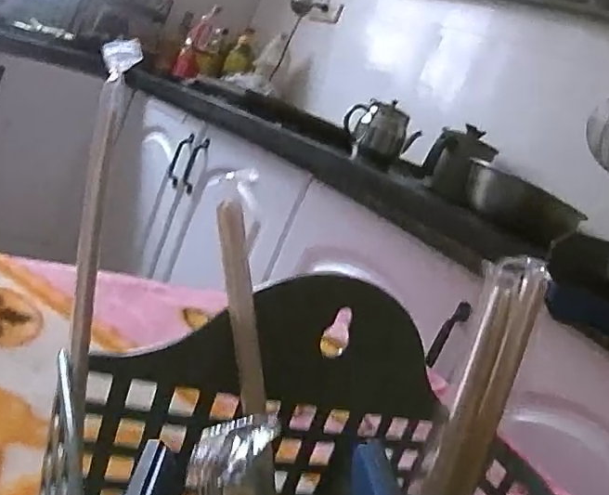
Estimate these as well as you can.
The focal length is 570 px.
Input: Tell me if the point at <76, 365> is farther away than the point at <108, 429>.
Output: No
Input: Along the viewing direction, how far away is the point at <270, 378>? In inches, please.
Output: The camera is 7.2 inches from the point at <270, 378>.
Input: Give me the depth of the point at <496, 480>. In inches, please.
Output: Roughly 8.5 inches.
